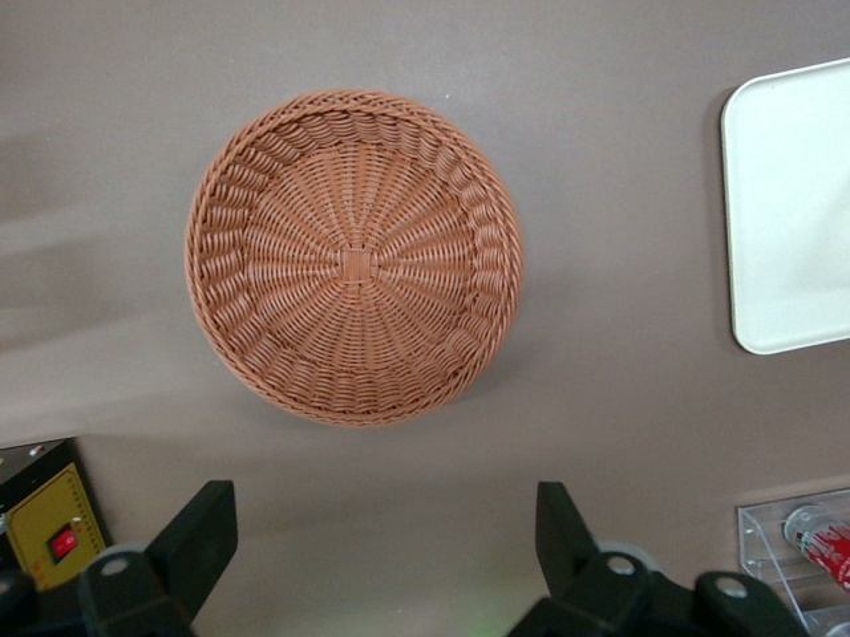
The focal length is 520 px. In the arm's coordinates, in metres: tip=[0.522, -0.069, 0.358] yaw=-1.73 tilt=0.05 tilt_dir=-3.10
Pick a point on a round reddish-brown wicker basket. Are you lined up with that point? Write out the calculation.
Round reddish-brown wicker basket: pixel (356, 258)
Going straight down, the gripper lands at: (410, 304)
Error right in the picture ≈ -0.050 m
Error up in the picture ≈ 0.046 m
Picture right, in the arm's axes = (cos(yaw), sin(yaw)) = (cos(-1.73), sin(-1.73)) = (-0.159, -0.987)
Picture up, in the arm's axes = (-sin(yaw), cos(yaw)) = (0.987, -0.159)
Move = error right × picture right + error up × picture up = -0.050 × (-0.159, -0.987) + 0.046 × (0.987, -0.159) = (0.053, 0.042) m
Goal = tip + move = (0.522, -0.069) + (0.053, 0.042) = (0.575, -0.027) m
Length of the move = √(0.053² + 0.042²) = 0.068 m
Lined up (within 0.02 m)? 0.068 ≥ 0.02, so no
